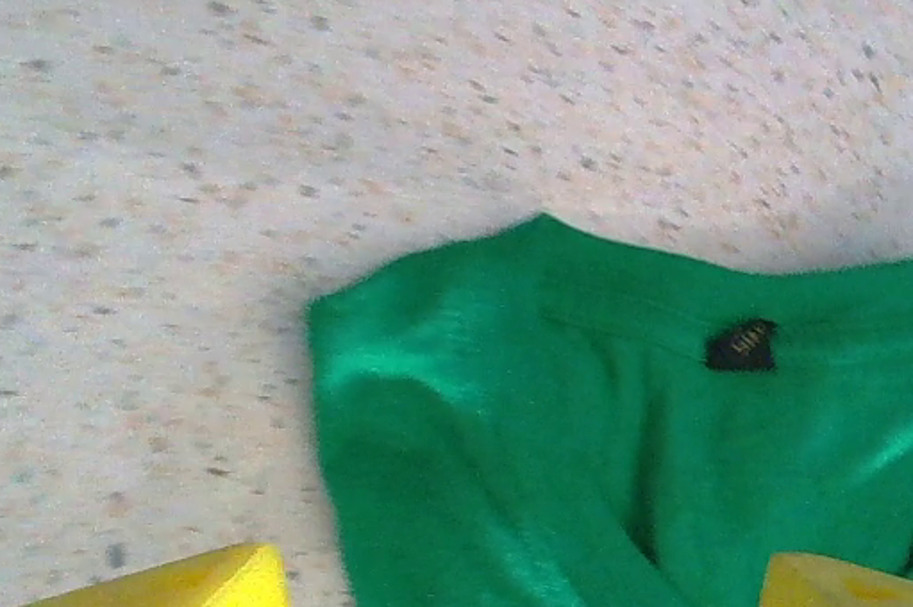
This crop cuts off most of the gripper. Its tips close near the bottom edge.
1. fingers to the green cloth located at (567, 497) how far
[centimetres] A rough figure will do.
7
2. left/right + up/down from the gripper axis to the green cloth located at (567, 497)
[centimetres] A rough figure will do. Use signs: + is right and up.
1, -4
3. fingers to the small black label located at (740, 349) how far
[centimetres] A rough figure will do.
11
